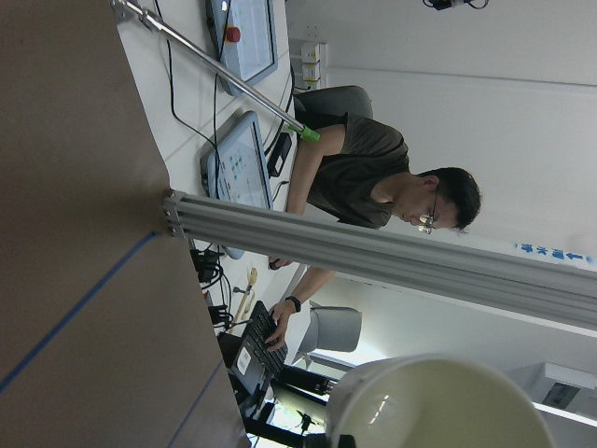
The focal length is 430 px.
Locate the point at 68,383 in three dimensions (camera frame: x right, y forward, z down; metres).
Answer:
(-0.277, 0.521, 0.189)

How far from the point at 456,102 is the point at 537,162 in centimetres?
56.4

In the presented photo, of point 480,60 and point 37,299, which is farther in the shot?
point 480,60

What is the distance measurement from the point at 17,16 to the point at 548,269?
55.0 centimetres

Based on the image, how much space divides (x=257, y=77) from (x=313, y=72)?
1603 millimetres

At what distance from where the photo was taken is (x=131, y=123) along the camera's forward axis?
1.720 feet

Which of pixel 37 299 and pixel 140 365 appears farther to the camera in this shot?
pixel 140 365

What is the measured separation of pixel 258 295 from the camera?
1.374 meters

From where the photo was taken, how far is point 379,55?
2.302 m

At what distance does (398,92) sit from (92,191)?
2.181m

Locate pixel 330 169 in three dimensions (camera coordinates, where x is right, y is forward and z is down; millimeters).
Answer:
(108, 1469, -193)

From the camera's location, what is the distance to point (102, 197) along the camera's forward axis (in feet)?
1.662

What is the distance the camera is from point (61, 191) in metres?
0.450

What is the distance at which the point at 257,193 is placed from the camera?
1.114 meters

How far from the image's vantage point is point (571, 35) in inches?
76.06

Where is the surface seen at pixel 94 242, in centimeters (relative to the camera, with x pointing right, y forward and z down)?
(-24.1, 51.1, 1.9)

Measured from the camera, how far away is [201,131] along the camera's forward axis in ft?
2.790

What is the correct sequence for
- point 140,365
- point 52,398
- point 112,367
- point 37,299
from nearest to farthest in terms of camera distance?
point 37,299 → point 52,398 → point 112,367 → point 140,365

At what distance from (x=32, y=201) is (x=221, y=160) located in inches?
19.92

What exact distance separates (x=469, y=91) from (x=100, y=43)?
2.168 meters

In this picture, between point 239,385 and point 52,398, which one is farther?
point 239,385

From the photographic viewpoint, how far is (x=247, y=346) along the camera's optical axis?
1169mm

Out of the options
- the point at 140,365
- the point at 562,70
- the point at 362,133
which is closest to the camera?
the point at 140,365
